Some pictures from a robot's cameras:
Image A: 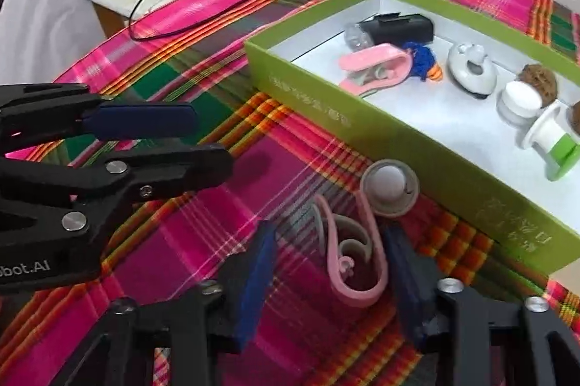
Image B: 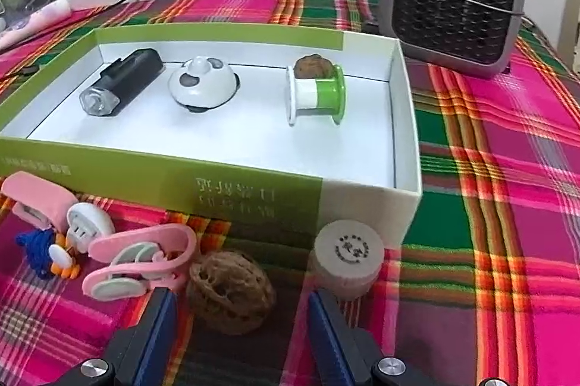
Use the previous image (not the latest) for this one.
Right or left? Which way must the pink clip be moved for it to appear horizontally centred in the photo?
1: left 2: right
1
